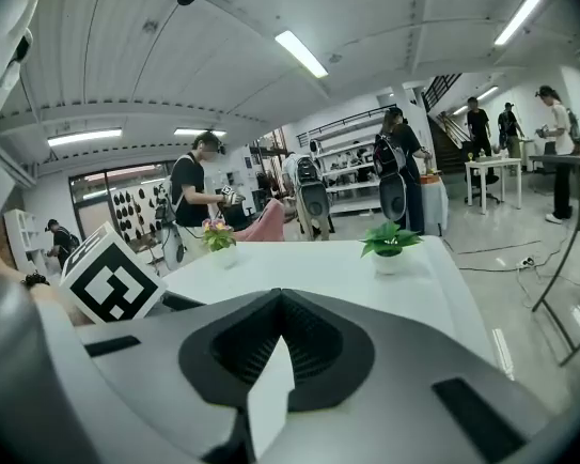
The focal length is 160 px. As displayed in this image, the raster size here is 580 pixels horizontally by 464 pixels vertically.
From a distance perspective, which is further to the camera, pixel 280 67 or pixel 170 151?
pixel 170 151

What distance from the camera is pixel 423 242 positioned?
32.6cm

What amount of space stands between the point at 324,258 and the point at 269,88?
11.326 feet

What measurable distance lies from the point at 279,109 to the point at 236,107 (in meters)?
1.181

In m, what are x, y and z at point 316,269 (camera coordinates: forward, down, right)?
(0.366, 0.087, 0.061)

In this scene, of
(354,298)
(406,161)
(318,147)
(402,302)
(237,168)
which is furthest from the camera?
(237,168)

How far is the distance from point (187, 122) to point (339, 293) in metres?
4.144

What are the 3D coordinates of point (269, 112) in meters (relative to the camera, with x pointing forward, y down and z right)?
(3.467, -3.055, -0.507)

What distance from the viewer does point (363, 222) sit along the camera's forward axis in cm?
283.5

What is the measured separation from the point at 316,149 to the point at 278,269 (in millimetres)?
3472

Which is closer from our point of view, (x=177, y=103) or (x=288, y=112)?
(x=177, y=103)

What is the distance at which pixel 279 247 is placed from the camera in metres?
0.542

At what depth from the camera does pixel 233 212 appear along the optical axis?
3.185m

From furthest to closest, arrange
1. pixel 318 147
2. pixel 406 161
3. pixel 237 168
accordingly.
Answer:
pixel 237 168
pixel 318 147
pixel 406 161

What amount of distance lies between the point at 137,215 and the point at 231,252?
185.16 inches

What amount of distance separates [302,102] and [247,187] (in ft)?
10.354

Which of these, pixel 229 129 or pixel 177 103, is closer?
pixel 177 103

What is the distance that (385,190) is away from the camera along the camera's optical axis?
1.481 m

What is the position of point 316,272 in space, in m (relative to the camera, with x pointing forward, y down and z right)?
(0.356, 0.090, 0.059)

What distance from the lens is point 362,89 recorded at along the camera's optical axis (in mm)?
2624

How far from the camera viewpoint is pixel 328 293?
0.282 metres

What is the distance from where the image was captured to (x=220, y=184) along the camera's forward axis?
14.707 feet

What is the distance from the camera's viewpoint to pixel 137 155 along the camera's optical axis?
116.78 inches
